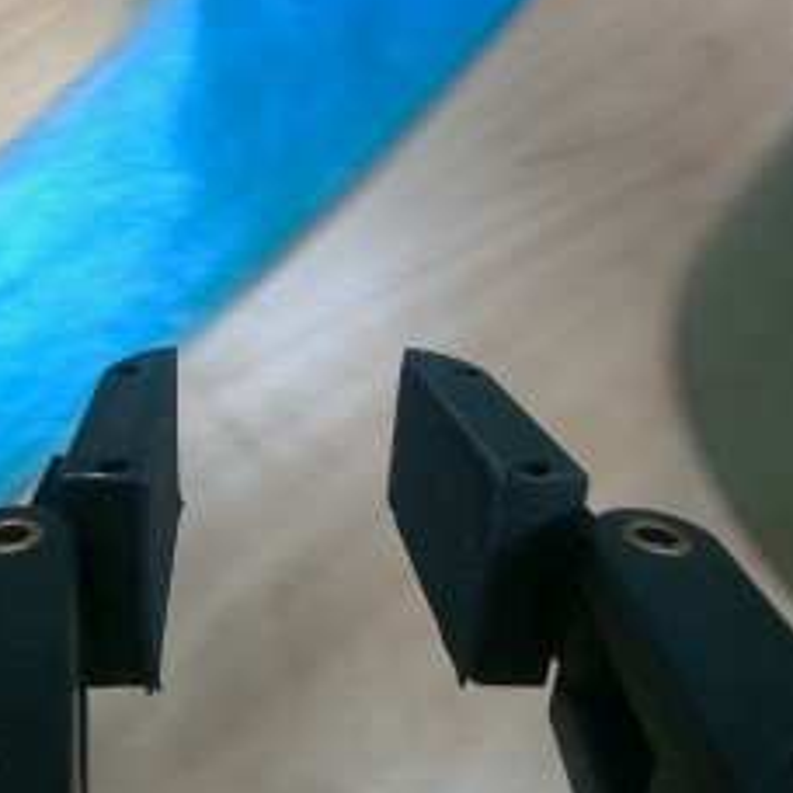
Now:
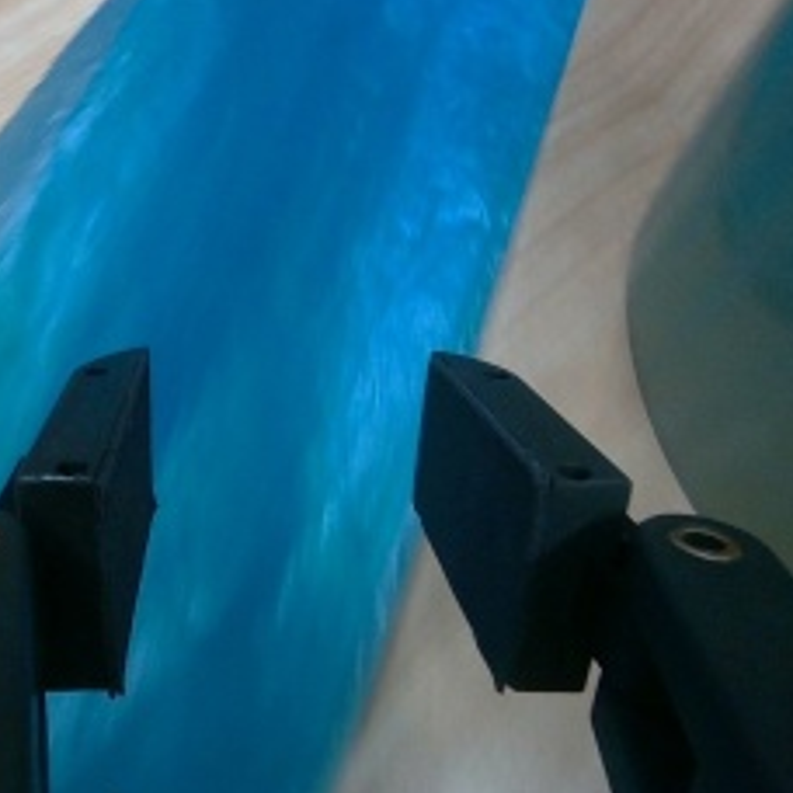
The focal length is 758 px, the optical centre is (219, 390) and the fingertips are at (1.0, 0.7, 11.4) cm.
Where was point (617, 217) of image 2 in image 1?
[659, 258]
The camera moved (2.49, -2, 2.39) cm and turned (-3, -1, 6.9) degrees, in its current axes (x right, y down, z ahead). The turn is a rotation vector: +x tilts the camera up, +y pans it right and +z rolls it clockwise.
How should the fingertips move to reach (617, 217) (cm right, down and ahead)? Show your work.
Same point in image 1: (659, 258)
Lens distortion: small
Corrected for the turn = (659, 258) rotated by (3, 1, -6.9) degrees = (661, 161)
Disparity in y = 161 - 217 = -56 px
Pixels from centre = 161 - 390 = -229 px
Depth = (focal length × move down - pixels from centre × move ahead) / disparity = (758 × (-2) - (-229) × 2.39) / (-56) = (-1516 - (-547.31)) / (-56) = -968.69 / (-56) = 17.3 cm
Right of the camera = (x - centre x) × depth / focal length = (617 - 219) × 17.3 / 758 = 9.1 cm
Down from the camera = (y - centre y) × depth / focal length = (217 - 390) × 17.3 / 758 = -3.9 cm
From the fingertips = (right, down, depth) - fingertips = (9.1, -3.9, 17.3) - (1.0, 0.7, 11.4) = (8.1, -4.6, 5.9) cm
Would closing now pinch that exact spot? no
